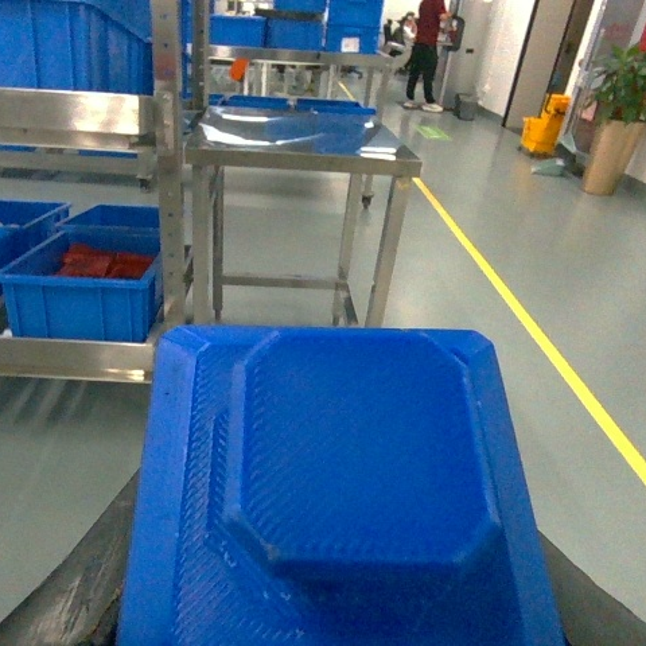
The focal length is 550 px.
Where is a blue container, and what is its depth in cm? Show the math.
Pixel: (333, 498)
Opposite edges: (140, 486), (525, 486)
Apparent span = 525 - 140 = 385 px
Physical span ≈ 4.6 cm
Distance from the camera = focal length * physical span / apparent span = 550 * 4.6 / 385 = 6.6 cm
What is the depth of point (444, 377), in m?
0.069
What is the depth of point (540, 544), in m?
0.068
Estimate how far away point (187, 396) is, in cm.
6.8
